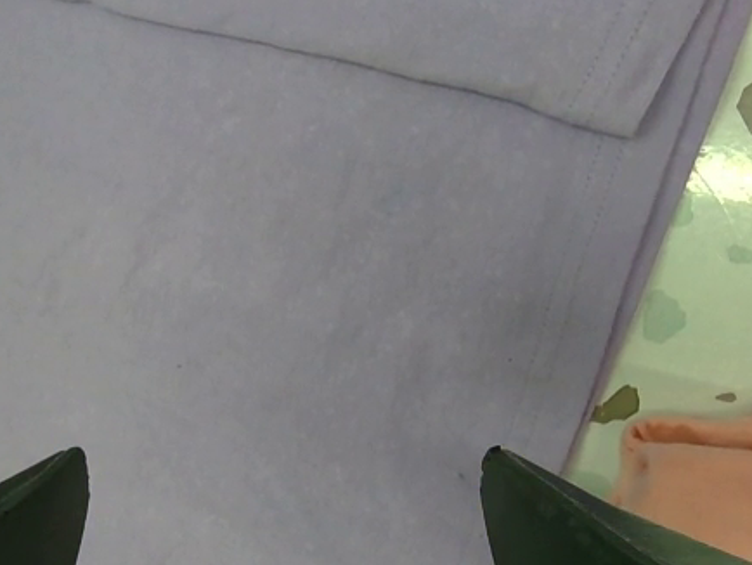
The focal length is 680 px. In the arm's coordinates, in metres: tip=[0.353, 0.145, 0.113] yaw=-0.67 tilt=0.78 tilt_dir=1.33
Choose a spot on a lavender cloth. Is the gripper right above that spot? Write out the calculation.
Lavender cloth: at (30, 226)
Spot straight below the gripper: (394, 386)
Gap right in the picture ≈ -0.156 m
Gap up in the picture ≈ 0.058 m
Picture right, in the arm's axes = (cos(yaw), sin(yaw)) = (cos(-0.67), sin(-0.67)) = (0.784, -0.621)
Picture up, in the arm's axes = (-sin(yaw), cos(yaw)) = (0.621, 0.784)
Move = gap right × picture right + gap up × picture up = -0.156 × (0.784, -0.621) + 0.058 × (0.621, 0.784) = (-0.086, 0.142) m
New position = tip + move = (0.353, 0.145) + (-0.086, 0.142) = (0.267, 0.287) m
Length of the move = √((-0.086)² + 0.142²) = 0.166 m
Lined up (within 0.02 m)? 0.166 ≥ 0.02, so no
